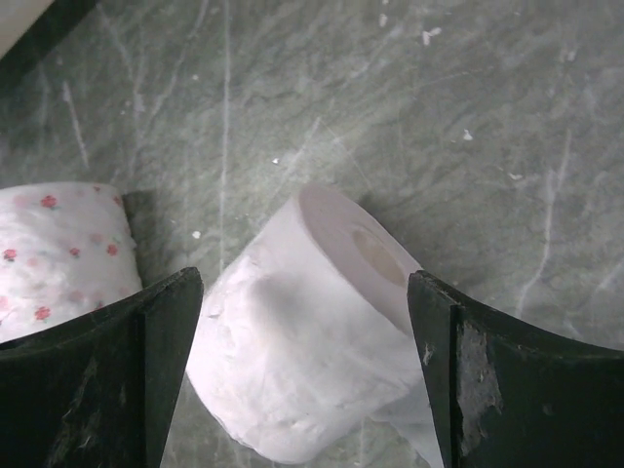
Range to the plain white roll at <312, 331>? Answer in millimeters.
159

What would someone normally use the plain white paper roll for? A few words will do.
Wiping or cleaning up.

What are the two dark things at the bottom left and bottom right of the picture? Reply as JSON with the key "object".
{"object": "gripper fingers"}

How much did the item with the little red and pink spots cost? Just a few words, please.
Can't tell from the photo.

